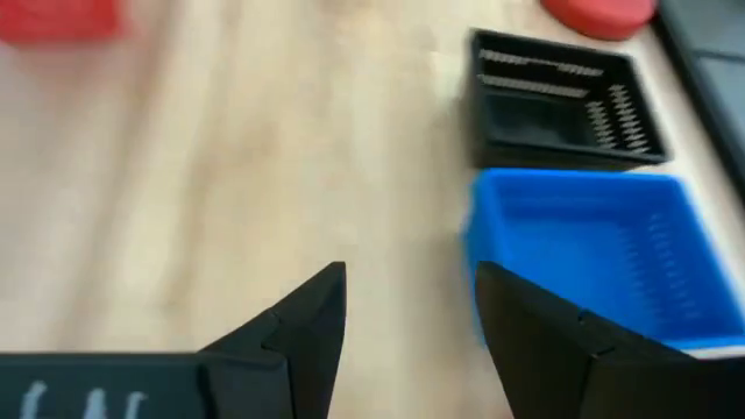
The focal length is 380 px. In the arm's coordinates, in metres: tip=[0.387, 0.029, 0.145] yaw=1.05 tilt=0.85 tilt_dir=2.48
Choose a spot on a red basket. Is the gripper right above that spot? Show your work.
Red basket: pixel (37, 21)
Going straight down, the gripper lands at: (356, 347)
Offset right in the image ≈ -0.244 m
Offset up in the image ≈ 0.216 m
Image right, in the arm's axes = (cos(yaw), sin(yaw)) = (cos(1.05), sin(1.05)) = (0.498, 0.867)
Image up, in the arm's axes = (-sin(yaw), cos(yaw)) = (-0.867, 0.498)
Move = offset right · image right + offset up · image up = -0.244 · (0.498, 0.867) + 0.216 · (-0.867, 0.498) = (-0.309, -0.104) m
New position = tip + move = (0.387, 0.029) + (-0.309, -0.104) = (0.078, -0.075) m
Distance to move = √((-0.309)² + (-0.104)²) = 0.326 m
Lined up (within 0.02 m)? 0.326 ≥ 0.02, so no
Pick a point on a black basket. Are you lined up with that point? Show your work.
Black basket: pixel (557, 105)
Going straight down, the gripper lands at: (356, 347)
Offset right in the image ≈ 0.188 m
Offset up in the image ≈ 0.224 m
Image right, in the arm's axes = (cos(yaw), sin(yaw)) = (cos(1.05), sin(1.05)) = (0.498, 0.867)
Image up, in the arm's axes = (-sin(yaw), cos(yaw)) = (-0.867, 0.498)
Move = offset right · image right + offset up · image up = 0.188 · (0.498, 0.867) + 0.224 · (-0.867, 0.498) = (-0.101, 0.275) m
New position = tip + move = (0.387, 0.029) + (-0.101, 0.275) = (0.286, 0.304) m
Distance to move = √((-0.101)² + 0.275²) = 0.293 m
Lined up (within 0.02 m)? 0.293 ≥ 0.02, so no
